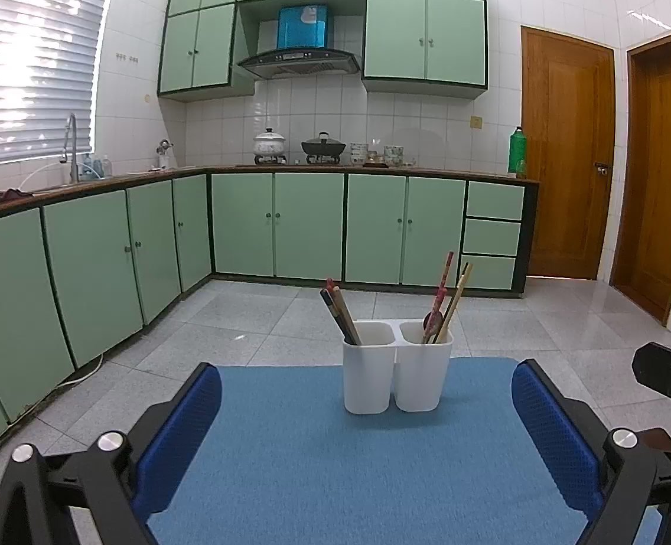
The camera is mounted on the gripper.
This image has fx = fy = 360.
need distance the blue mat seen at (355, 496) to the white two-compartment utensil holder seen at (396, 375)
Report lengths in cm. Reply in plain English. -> Looks like 18.5 cm.
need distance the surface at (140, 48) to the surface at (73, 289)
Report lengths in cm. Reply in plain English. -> Looks like 180.4 cm.
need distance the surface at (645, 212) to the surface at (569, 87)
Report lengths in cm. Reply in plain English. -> Looks like 115.7 cm.
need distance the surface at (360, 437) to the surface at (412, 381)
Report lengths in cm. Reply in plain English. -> Looks like 10.7 cm.
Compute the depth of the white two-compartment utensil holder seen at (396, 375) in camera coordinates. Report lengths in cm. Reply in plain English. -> Looks like 48.7 cm.
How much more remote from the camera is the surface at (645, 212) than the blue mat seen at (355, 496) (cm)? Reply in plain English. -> It's 167.2 cm deeper.
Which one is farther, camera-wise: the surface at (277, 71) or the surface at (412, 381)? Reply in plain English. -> The surface at (277, 71) is more distant.
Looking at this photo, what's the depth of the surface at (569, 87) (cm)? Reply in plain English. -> 209.3 cm or so.
